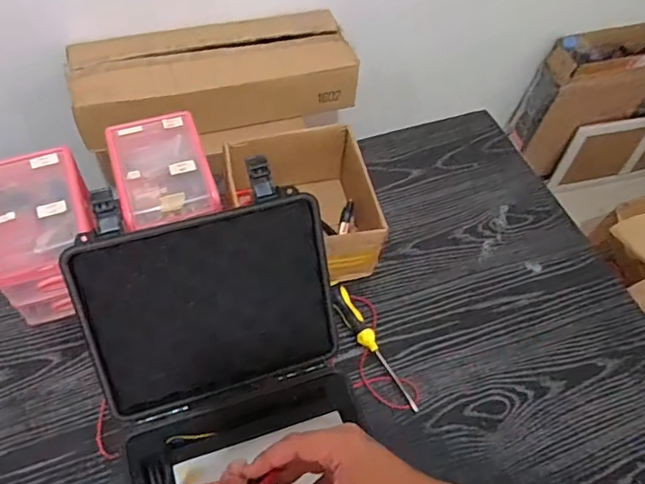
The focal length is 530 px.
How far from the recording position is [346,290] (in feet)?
2.628

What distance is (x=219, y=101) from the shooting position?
3.461 ft

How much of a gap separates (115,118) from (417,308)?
2.135 feet

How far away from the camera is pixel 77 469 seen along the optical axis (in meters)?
0.655

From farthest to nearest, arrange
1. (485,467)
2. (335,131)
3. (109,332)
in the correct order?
(335,131) > (485,467) > (109,332)

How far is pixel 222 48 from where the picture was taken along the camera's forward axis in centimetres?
106.9

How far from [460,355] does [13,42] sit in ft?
4.036

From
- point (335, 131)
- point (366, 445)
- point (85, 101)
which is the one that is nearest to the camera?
point (366, 445)

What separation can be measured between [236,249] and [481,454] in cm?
42.7

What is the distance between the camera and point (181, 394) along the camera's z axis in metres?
0.606

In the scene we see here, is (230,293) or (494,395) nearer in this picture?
(230,293)

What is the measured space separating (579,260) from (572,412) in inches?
10.08

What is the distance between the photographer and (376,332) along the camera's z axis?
2.577ft

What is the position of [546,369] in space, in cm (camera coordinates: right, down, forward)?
(32.6, 18.6, 79.8)

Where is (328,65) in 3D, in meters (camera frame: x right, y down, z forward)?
(0.012, -0.370, 1.118)

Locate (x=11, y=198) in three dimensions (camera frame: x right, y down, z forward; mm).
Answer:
(-418, -58, 693)

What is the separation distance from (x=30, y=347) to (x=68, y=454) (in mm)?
165

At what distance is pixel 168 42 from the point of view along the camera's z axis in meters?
1.114

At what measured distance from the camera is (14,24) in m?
1.238

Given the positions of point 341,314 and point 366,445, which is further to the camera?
point 341,314

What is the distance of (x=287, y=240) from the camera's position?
603mm

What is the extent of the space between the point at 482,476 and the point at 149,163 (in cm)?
61.8

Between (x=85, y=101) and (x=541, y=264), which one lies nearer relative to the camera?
(x=541, y=264)
